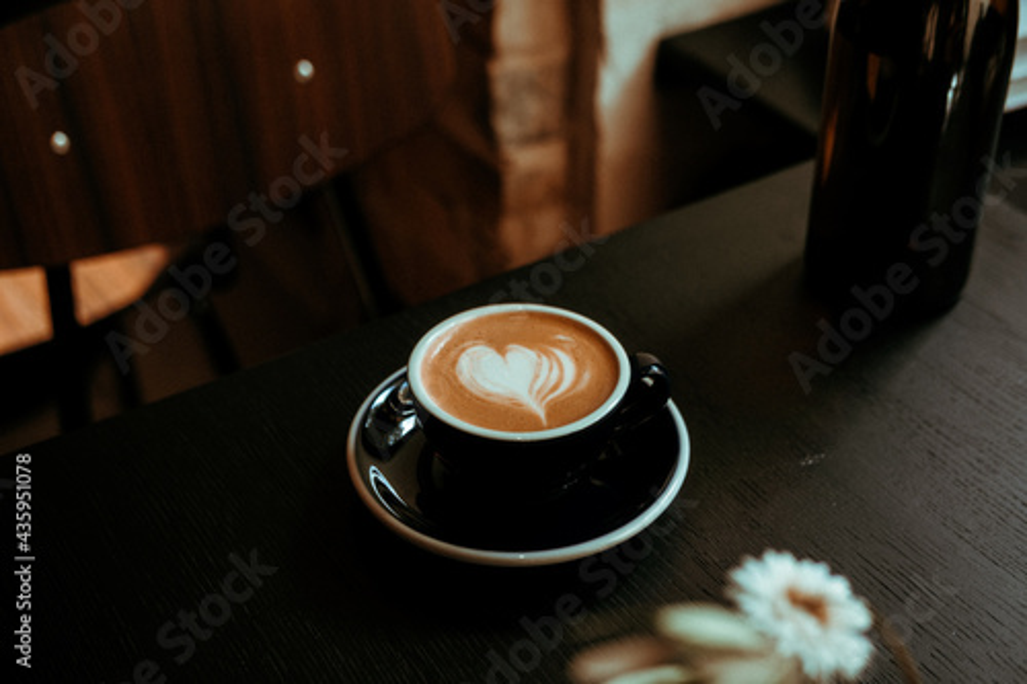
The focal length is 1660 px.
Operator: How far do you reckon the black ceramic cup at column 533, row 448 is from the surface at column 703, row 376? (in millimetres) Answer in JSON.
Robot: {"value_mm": 146}
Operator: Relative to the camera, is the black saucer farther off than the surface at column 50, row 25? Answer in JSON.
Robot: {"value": false}
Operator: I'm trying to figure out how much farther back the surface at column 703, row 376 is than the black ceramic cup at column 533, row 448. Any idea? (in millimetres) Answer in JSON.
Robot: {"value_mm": 119}
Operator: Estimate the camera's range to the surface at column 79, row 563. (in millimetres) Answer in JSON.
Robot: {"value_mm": 678}
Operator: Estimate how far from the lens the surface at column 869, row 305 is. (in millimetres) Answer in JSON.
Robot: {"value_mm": 810}
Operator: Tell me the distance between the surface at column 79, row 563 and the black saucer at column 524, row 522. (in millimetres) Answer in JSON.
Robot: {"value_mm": 183}
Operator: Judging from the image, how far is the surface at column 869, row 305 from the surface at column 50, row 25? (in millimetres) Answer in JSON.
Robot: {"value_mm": 466}
